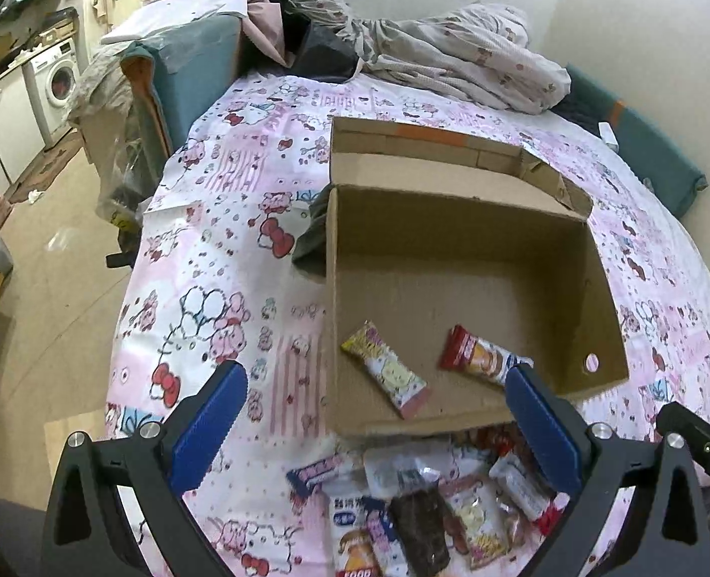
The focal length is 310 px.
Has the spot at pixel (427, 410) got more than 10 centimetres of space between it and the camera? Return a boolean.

true

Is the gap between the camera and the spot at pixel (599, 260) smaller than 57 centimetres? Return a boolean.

true

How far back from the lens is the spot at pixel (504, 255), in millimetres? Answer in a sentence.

Seen from the camera, the spot at pixel (504, 255) lies at a depth of 337 millimetres.

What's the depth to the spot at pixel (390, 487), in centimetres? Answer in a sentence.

Measured from the camera, the spot at pixel (390, 487) is 21.3 centimetres away.

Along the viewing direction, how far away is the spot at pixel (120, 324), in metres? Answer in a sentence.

From the viewpoint of this photo, the spot at pixel (120, 324) is 0.298 metres away.

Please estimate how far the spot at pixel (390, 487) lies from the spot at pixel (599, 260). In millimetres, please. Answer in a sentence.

A string stretched from the spot at pixel (390, 487) to the spot at pixel (599, 260) would measure 303 millimetres.

